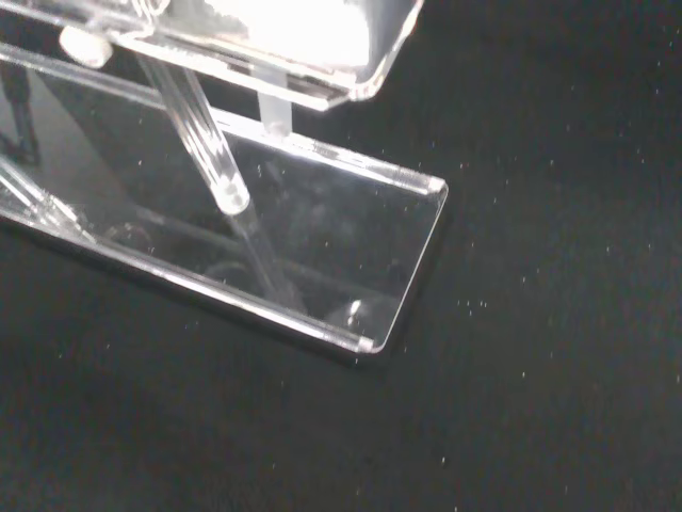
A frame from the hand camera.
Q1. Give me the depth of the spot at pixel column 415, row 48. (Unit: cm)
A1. Maybe 36.9cm.

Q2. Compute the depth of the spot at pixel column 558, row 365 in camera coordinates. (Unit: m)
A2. Roughly 0.285m.

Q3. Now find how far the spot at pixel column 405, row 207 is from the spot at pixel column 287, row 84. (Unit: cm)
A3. About 18.0cm.

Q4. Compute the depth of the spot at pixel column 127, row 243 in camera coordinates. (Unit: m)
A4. Looks like 0.328m.

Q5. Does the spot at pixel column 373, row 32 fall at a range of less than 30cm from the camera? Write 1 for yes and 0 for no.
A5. 1

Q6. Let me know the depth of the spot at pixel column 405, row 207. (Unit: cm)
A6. Looks like 32.1cm.

